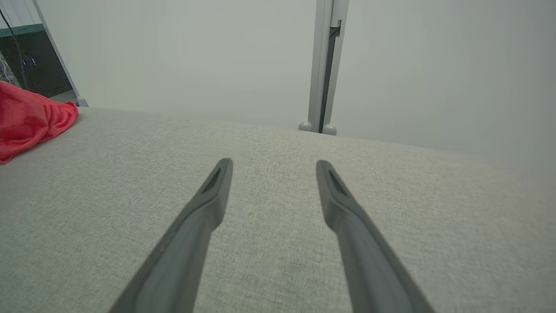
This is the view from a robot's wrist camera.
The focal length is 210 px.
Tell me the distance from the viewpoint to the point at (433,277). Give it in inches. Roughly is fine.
6
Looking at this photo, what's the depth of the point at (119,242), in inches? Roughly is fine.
6
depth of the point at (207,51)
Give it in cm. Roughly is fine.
59
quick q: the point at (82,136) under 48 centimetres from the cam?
yes
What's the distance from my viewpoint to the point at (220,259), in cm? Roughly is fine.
15
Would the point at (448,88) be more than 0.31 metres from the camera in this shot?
yes
